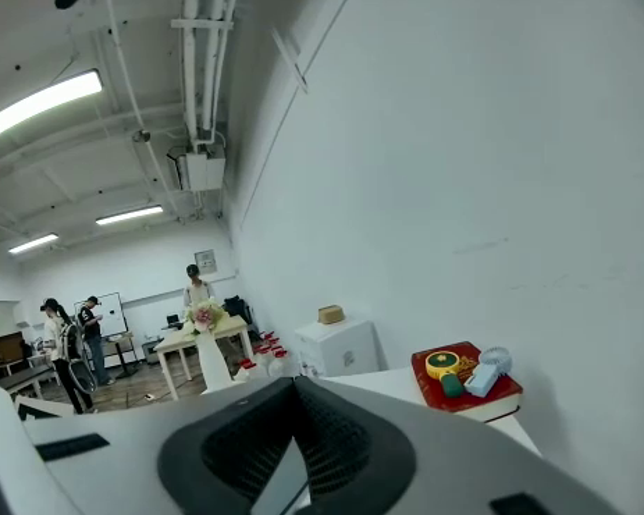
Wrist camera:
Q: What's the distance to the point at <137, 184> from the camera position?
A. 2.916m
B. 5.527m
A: A
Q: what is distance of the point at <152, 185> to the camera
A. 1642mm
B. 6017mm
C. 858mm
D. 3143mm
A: D
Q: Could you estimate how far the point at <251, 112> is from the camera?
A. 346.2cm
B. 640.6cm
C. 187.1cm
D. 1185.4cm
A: C
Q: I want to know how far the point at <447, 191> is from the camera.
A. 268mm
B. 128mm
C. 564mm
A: C
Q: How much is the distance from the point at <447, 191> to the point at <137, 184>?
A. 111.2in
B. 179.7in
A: B
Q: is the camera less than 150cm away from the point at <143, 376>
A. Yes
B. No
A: B
